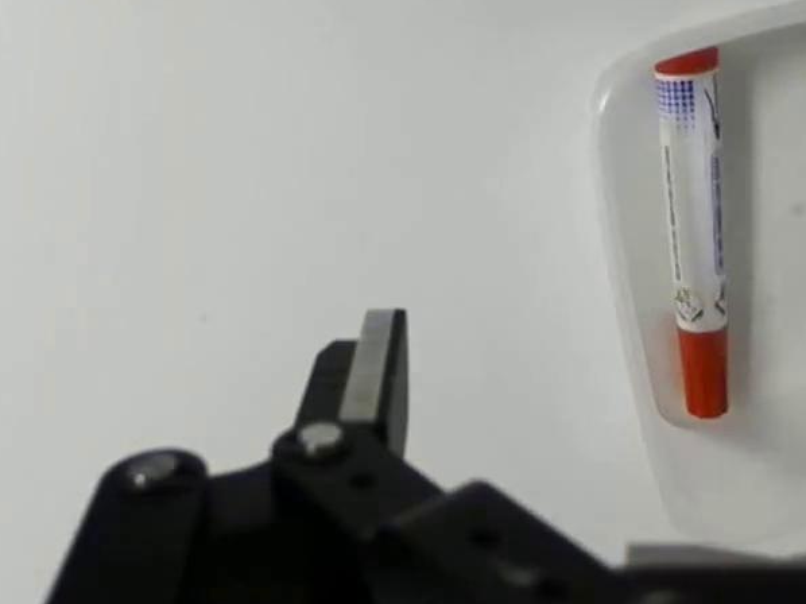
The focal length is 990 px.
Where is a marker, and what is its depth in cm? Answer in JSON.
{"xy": [696, 206], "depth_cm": 31.8}
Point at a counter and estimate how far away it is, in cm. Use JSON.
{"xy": [270, 85], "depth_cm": 29.8}
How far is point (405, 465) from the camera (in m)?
0.113
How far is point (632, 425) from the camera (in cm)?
35.2
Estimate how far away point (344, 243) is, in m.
0.317
